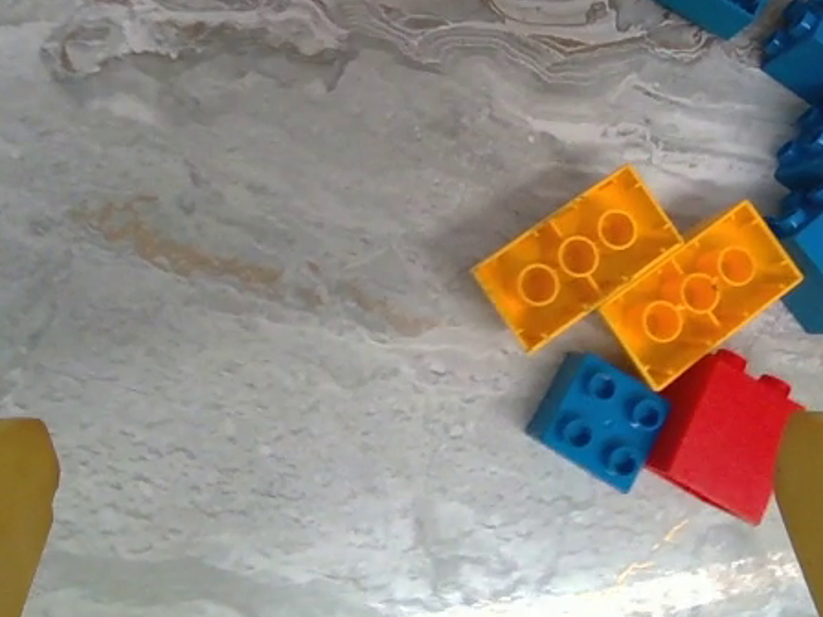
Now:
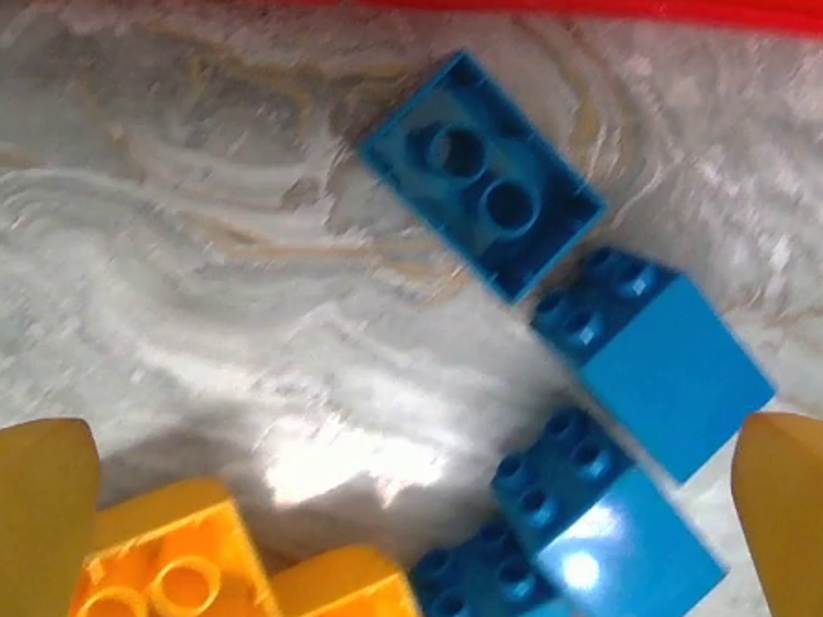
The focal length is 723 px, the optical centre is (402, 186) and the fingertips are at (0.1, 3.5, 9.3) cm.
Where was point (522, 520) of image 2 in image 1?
[811, 153]
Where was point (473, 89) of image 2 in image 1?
out of view
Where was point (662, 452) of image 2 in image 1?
out of view
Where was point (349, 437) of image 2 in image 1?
[672, 158]
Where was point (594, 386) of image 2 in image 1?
[822, 44]
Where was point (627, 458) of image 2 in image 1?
out of view
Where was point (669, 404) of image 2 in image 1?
out of view
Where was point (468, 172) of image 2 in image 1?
out of view
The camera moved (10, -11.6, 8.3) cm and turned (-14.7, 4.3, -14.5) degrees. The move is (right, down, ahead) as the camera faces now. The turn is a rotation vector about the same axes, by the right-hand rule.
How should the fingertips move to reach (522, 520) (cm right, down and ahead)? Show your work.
In image 1: (811, 153)
Lens distortion: small
With the camera's turn undone = (811, 153) rotated by (14.7, -4.3, 14.5) degrees = (771, 66)
Disparity in y = 66 - 520 = -454 px
Pixels from centre = 66 - 186 = -120 px
Depth = (focal length × move down - pixels from centre × move ahead) / disparity = (723 × (-11.6) - (-120) × 8.3) / (-454) = (-8386.8 - (-996)) / (-454) = -7390.8 / (-454) = 16.3 cm
Right of the camera = (x - centre x) × depth / focal length = (522 - 402) × 16.3 / 723 = 2.7 cm
Down from the camera = (y - centre y) × depth / focal length = (520 - 186) × 16.3 / 723 = 7.5 cm
Offset = (right, down, depth) - fingertips = (2.7, 7.5, 16.3) - (0.1, 3.5, 9.3) = (2.6, 4.0, 7.0) cm
Between the fingers? no
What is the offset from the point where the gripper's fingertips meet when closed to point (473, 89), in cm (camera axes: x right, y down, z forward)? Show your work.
In image 1: out of view, so can't triangulate
Depth ≈ 15.3 cm
Right of the camera = (x - centre x) × depth / focal length = (473 - 402) × 15.3 / 723 = 1.5 cm
Down from the camera = (y - centre y) × depth / focal length = (89 - 186) × 15.3 / 723 = -2.1 cm
Offset = (right, down, depth) - fingertips = (1.5, -2.1, 15.3) - (0.1, 3.5, 9.3) = (1.4, -5.6, 6.0) cm
Between the fingers? no
